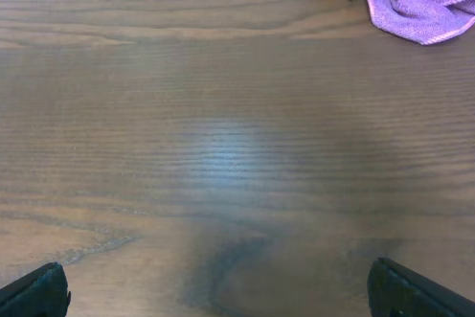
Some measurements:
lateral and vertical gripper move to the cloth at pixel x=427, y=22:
right by 6.8 inches, up by 3.0 inches
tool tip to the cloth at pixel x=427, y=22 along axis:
8.1 inches
